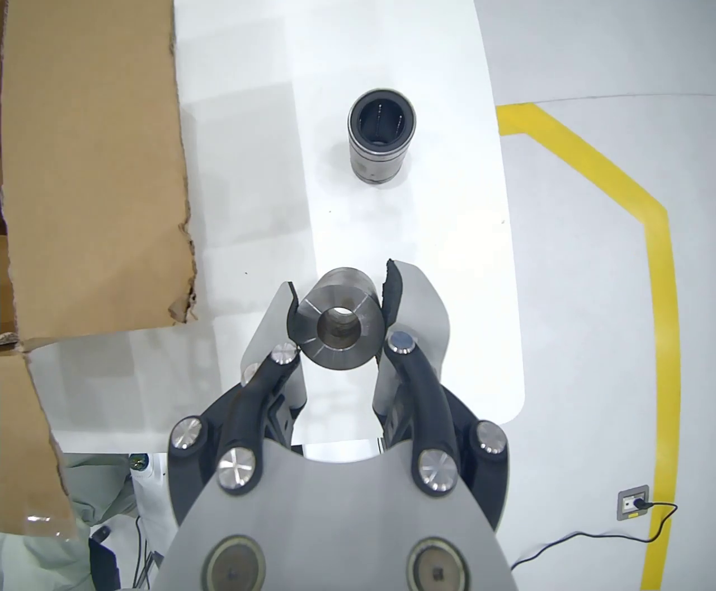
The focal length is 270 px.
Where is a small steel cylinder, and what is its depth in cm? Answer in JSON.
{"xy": [381, 120], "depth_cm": 22.5}
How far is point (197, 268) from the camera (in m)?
0.282
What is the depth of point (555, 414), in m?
0.827
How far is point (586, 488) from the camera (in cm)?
81.8
